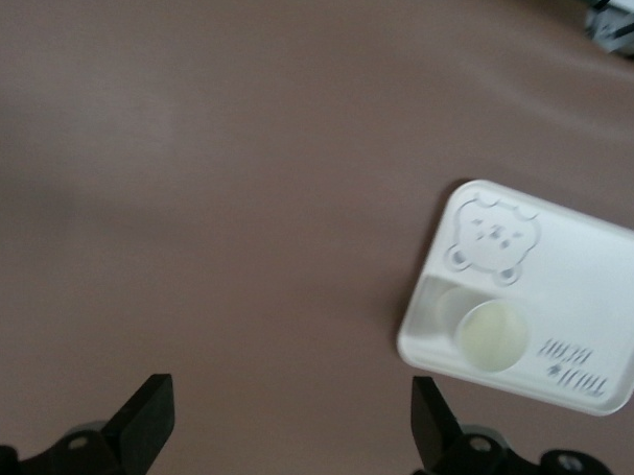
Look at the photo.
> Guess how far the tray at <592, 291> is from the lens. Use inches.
I'd estimate 18.8 inches.
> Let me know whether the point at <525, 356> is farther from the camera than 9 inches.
Yes.
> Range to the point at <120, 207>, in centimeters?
That's 42.2 centimeters.
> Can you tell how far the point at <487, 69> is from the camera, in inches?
Around 16.9 inches.
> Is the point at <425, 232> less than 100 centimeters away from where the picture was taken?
Yes.
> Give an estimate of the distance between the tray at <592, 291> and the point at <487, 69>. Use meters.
Best guess: 0.289 meters.
